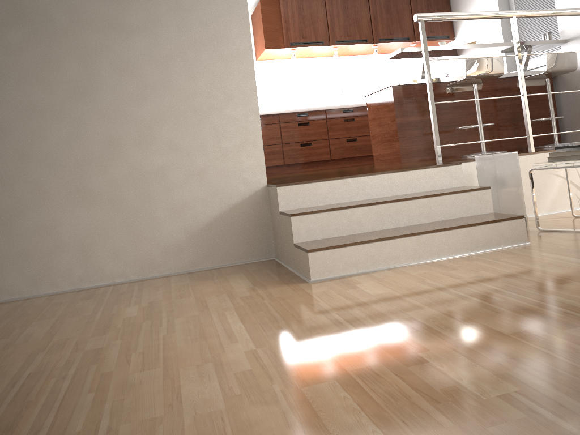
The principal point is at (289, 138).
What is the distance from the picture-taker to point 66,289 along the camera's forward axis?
8.93ft

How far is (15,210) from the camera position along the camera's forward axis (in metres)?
2.69

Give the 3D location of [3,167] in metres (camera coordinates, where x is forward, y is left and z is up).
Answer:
(2.69, 1.56, -0.16)

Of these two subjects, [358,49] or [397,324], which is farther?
[358,49]

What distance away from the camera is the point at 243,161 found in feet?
9.93

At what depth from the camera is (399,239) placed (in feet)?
7.98

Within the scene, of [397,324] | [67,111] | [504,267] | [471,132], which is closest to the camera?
[397,324]

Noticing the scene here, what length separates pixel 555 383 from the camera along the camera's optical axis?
3.62ft

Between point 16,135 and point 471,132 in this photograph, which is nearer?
point 16,135

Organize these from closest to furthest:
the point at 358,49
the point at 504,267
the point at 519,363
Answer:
the point at 519,363 < the point at 504,267 < the point at 358,49

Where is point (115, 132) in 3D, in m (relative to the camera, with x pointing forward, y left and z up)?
(2.85, 1.00, 0.03)

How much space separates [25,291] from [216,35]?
1.79 m

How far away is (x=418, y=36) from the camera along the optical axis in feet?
22.2

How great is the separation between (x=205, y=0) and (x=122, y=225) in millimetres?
1428

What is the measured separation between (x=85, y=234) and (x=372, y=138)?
3.25 metres

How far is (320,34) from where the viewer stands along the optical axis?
641 cm

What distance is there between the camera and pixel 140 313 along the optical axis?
2.10 metres

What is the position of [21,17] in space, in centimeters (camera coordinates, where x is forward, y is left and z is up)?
(278, 151, 68)

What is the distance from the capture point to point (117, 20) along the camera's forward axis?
9.55 ft

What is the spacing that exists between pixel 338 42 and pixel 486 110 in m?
2.24

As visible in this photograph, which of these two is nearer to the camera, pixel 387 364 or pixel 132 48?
pixel 387 364

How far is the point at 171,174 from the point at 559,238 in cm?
218

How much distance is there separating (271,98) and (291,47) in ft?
2.81
